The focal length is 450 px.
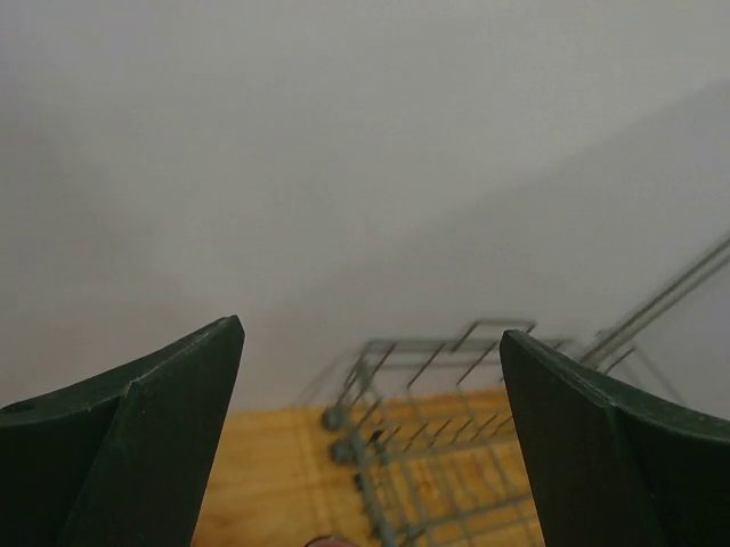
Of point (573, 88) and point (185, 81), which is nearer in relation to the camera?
point (185, 81)

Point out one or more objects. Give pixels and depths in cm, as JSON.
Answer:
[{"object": "rack", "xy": [445, 456], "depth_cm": 70.2}]

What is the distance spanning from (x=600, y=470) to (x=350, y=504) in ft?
1.886

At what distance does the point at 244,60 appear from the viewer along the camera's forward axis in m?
0.286

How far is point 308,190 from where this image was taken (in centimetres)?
37.8

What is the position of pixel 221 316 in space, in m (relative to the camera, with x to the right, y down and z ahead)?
(-0.155, 0.040, 0.459)

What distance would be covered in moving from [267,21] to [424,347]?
1.573ft

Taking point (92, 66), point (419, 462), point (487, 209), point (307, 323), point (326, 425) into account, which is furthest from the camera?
point (419, 462)

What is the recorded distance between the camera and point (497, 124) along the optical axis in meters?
0.393

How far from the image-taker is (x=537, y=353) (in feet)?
0.383

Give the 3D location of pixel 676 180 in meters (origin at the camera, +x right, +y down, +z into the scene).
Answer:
(0.378, -0.120, 0.546)

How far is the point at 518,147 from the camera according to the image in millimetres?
421

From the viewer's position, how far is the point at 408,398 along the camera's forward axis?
0.750 m

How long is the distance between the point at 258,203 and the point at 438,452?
1.665ft

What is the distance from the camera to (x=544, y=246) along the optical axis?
562 millimetres

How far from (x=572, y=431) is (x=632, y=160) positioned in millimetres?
493

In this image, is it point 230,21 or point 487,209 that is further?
point 487,209

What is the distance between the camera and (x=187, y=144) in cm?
31.4
